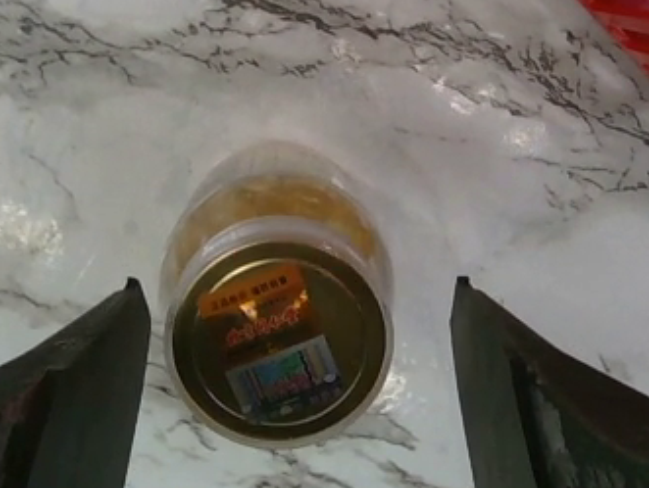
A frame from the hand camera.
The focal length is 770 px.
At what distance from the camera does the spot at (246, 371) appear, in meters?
Approximately 0.132 m.
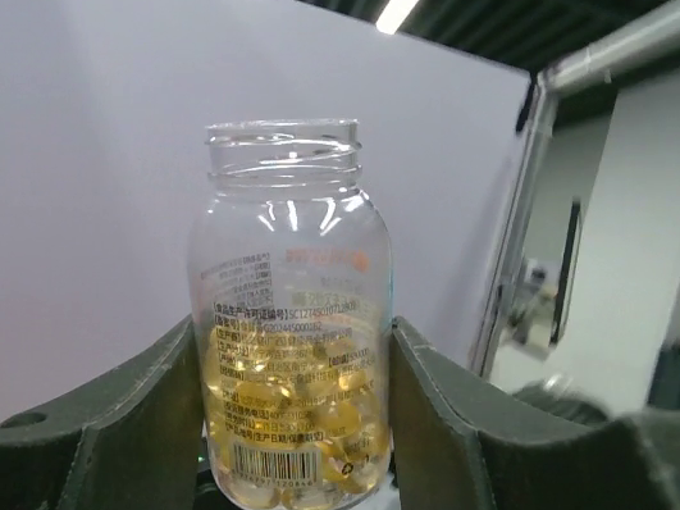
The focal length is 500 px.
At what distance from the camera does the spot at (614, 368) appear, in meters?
Approximately 3.101 m.
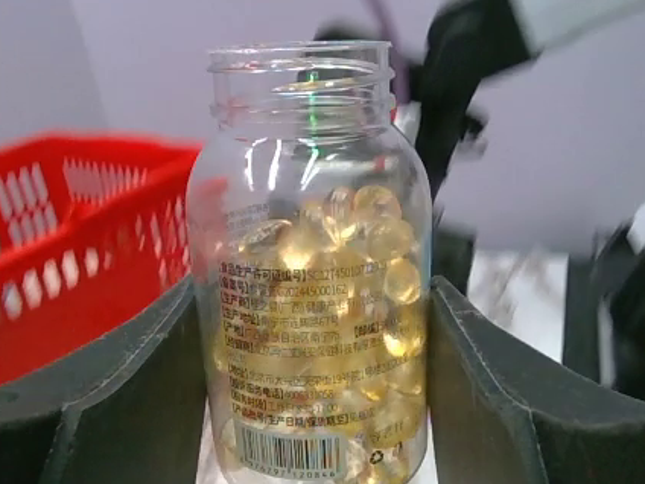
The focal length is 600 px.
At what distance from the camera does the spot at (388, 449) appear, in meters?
Approximately 0.121 m.
